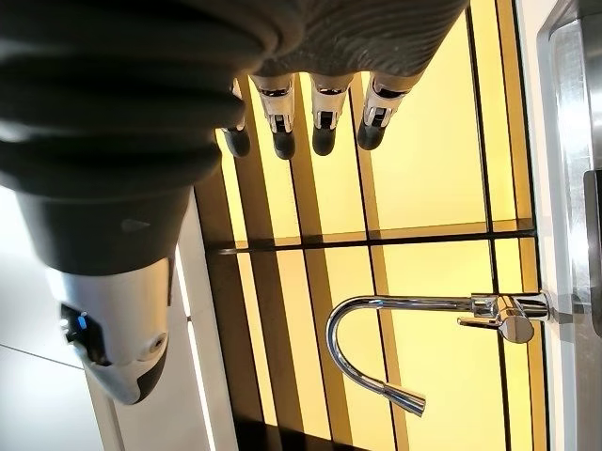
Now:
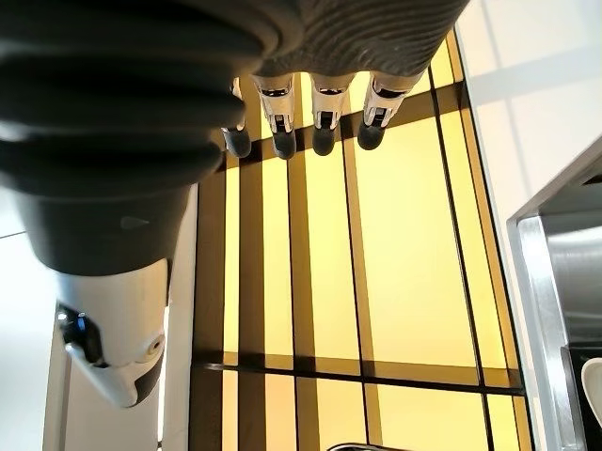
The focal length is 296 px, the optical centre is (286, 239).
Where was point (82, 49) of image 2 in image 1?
on the gripper
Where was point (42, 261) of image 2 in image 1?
on the gripper
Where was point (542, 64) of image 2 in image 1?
out of view
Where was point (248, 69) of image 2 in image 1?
on the gripper
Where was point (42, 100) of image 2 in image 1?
on the gripper
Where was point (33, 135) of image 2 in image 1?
on the gripper
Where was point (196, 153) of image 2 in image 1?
on the gripper
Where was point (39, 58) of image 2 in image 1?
on the gripper
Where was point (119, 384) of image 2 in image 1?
on the gripper
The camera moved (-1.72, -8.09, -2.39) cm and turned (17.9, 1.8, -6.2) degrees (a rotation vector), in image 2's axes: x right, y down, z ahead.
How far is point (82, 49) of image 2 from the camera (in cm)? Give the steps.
In image 1: it moves with the camera, so can't triangulate
Depth by eye ~ 4.6 cm
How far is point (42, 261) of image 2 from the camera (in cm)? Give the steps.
In image 1: it moves with the camera, so can't triangulate
Depth by eye ~ 6.4 cm
